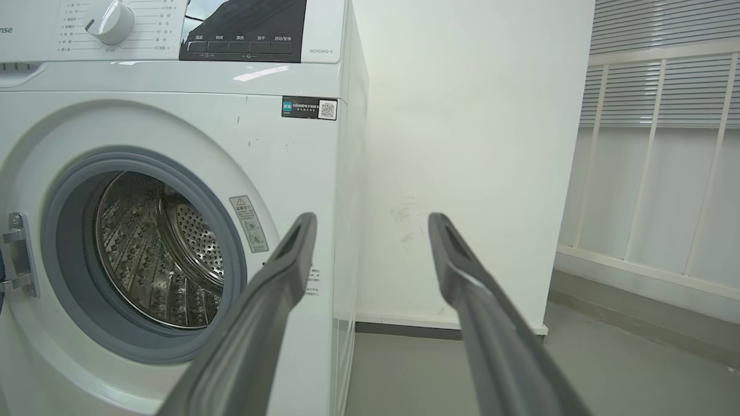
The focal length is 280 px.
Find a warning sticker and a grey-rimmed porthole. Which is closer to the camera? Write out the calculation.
Warning sticker: pixel (240, 201), depth ~ 38.7 cm
Grey-rimmed porthole: pixel (145, 263), depth ~ 71.7 cm
Comparison: 38.7 < 71.7
Answer: warning sticker
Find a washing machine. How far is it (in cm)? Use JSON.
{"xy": [183, 104], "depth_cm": 35.1}
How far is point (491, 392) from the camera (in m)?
0.061
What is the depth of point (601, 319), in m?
1.207
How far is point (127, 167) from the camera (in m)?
0.387
